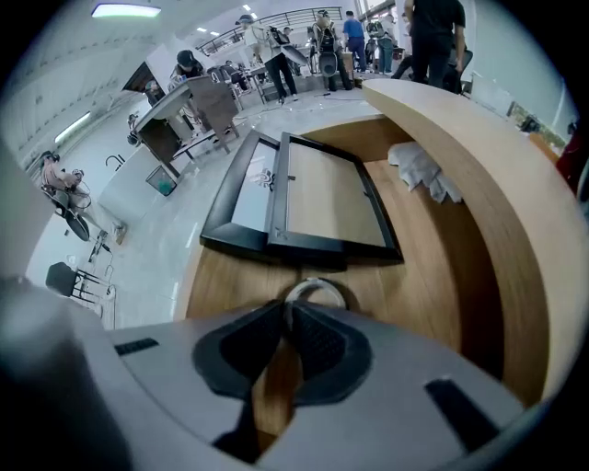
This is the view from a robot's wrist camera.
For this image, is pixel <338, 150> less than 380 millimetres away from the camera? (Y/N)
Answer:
Y.
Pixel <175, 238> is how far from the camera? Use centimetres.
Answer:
77.7 centimetres.
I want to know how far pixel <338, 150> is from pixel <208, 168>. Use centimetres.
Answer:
137.8 centimetres.
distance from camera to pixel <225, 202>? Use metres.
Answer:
0.089 metres.
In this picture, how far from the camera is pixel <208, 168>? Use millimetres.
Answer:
1149 millimetres.
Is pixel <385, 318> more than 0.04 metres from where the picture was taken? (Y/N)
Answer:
Y.
